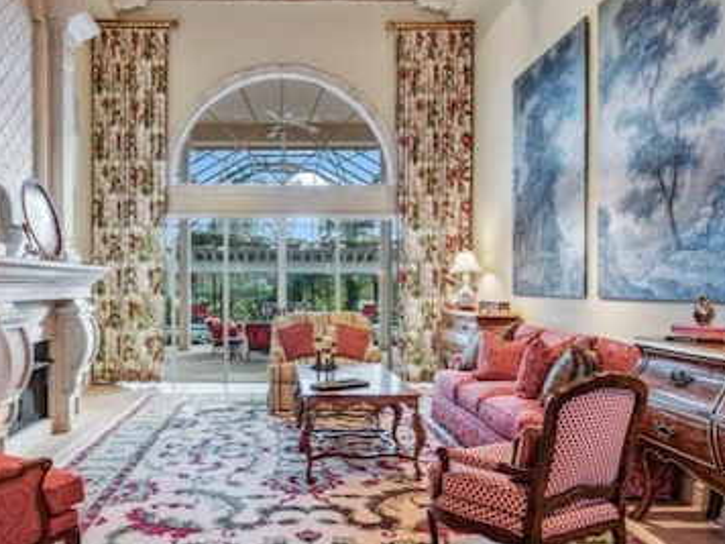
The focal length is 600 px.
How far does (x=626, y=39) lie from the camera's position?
15.0ft

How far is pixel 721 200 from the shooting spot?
11.9 feet

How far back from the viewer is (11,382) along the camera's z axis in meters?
3.72

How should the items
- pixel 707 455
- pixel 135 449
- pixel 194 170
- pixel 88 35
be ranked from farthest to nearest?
pixel 194 170, pixel 88 35, pixel 135 449, pixel 707 455

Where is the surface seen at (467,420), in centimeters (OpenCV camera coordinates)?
(77, 116, 478)

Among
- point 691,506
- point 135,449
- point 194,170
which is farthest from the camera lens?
point 194,170

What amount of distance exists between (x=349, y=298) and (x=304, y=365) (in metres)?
2.86

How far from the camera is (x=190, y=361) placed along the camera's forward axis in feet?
26.6

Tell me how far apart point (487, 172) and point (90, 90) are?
202 inches

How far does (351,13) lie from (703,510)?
673 cm

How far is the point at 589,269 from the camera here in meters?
5.14

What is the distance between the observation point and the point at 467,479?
2.70m

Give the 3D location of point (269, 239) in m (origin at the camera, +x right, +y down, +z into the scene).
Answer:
(-1.28, -0.43, 7.92)

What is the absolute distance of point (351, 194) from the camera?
26.3 feet

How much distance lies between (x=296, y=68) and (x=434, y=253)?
3040mm

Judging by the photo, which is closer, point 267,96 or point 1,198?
point 1,198

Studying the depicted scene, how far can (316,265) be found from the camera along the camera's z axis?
26.3 feet

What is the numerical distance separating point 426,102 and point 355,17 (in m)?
1.47

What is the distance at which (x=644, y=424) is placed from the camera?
3.46 metres

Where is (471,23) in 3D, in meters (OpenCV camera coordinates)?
(1.35, -3.23, 8.14)

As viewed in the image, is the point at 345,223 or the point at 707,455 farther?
the point at 345,223

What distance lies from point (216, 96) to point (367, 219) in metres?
2.56

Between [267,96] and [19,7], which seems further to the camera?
[267,96]
